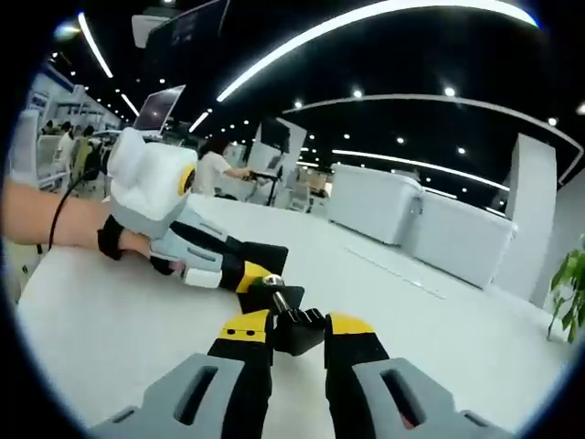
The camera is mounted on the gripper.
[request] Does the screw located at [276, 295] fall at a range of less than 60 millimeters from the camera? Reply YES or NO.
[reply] NO
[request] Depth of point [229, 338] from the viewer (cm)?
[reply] It's roughly 7.2 centimeters from the lens.
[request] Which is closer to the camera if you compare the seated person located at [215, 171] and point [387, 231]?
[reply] Point [387, 231], I think.
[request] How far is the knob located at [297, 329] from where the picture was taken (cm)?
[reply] The camera is 9.7 centimeters from the knob located at [297, 329].
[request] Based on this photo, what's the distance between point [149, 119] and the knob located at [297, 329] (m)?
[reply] Estimated: 0.979 meters.
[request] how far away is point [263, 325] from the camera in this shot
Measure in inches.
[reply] Roughly 3.4 inches.
